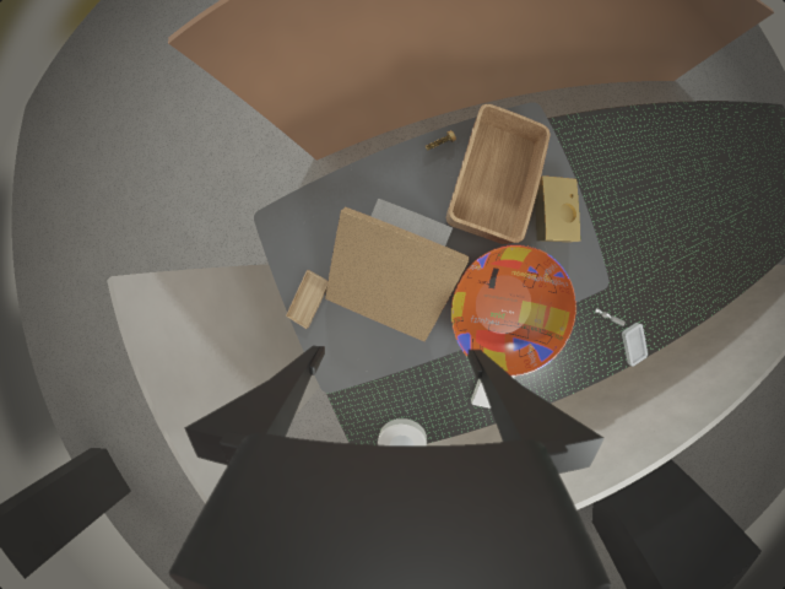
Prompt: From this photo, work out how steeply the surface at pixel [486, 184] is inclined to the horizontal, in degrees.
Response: 0

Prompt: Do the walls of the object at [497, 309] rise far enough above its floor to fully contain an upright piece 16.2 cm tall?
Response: no

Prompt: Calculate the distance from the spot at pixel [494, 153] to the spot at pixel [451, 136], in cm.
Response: 7.8

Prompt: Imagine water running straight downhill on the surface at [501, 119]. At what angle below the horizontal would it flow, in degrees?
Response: 90

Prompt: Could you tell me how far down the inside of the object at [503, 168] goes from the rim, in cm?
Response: 6.3

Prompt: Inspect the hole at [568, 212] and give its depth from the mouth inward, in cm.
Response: 1.2

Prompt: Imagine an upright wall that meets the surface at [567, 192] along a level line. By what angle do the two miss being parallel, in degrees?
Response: 87

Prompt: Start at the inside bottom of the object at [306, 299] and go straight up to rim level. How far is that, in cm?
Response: 0.8

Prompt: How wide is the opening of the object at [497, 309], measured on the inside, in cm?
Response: 18.6

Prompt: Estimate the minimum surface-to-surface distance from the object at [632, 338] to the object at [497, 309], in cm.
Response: 18.0

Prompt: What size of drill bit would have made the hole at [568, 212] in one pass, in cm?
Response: 3.2

